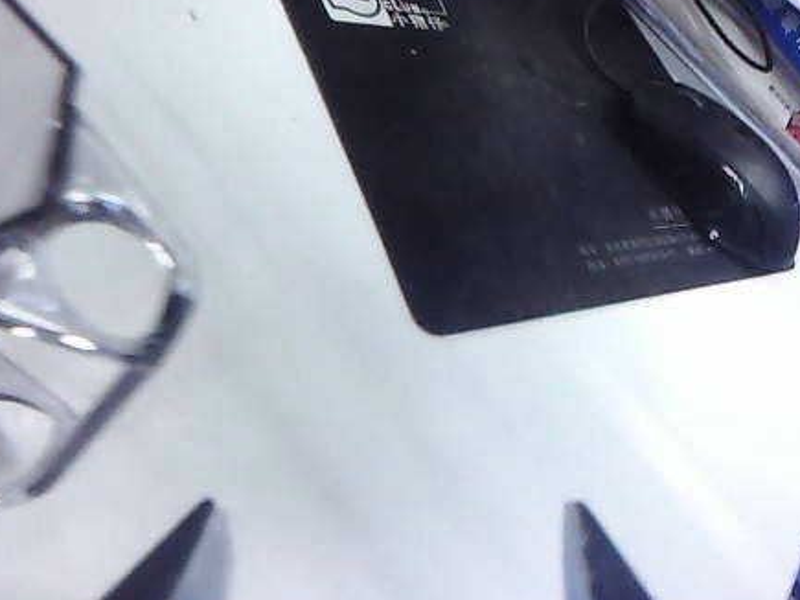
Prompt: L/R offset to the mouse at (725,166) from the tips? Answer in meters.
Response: About 0.130 metres right, I think.

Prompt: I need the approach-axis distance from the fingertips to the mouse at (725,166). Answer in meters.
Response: Around 0.298 metres to go.

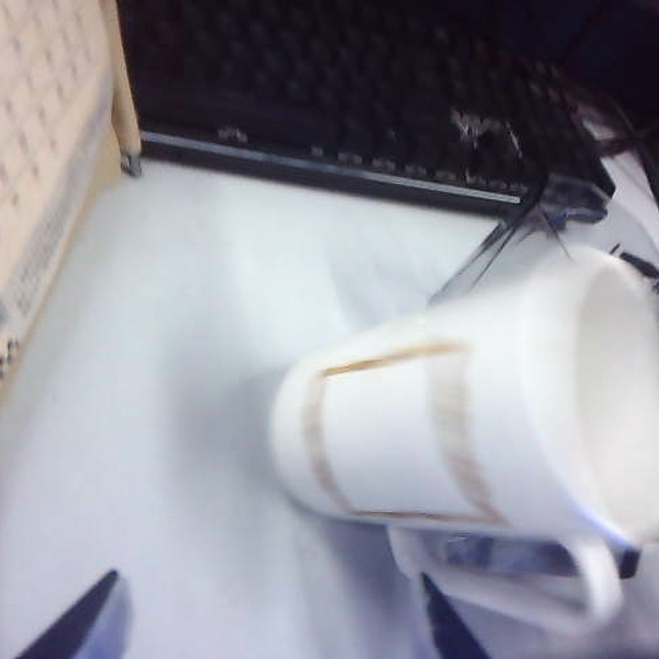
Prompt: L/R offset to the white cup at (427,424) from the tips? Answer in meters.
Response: About 0.034 metres right, I think.

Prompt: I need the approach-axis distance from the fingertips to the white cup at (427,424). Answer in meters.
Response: Around 0.063 metres to go.

